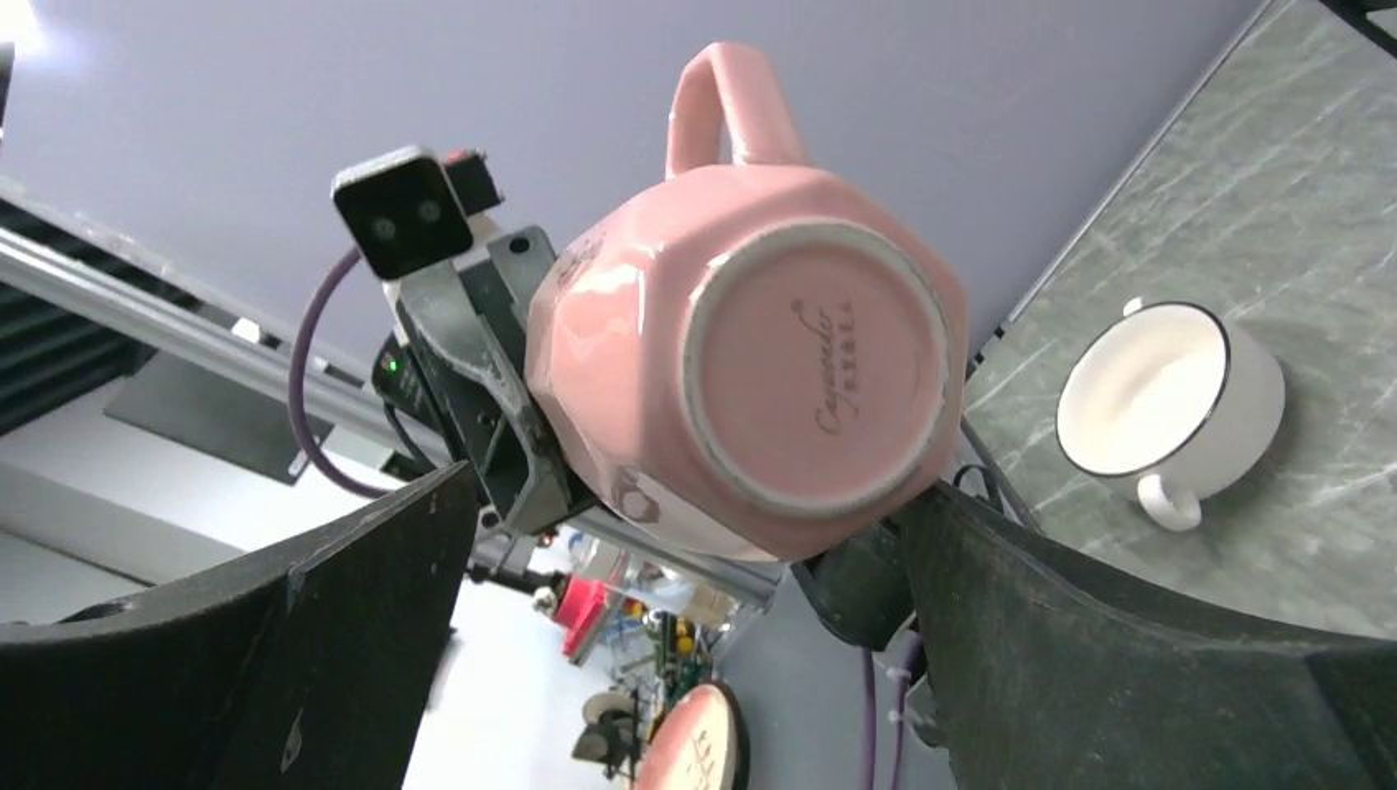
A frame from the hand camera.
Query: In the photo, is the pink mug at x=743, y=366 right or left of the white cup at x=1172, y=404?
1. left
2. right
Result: 1. left
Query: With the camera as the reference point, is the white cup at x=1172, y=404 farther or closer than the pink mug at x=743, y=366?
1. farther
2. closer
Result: 1. farther
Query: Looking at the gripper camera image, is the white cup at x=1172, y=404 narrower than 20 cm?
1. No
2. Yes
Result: 2. Yes
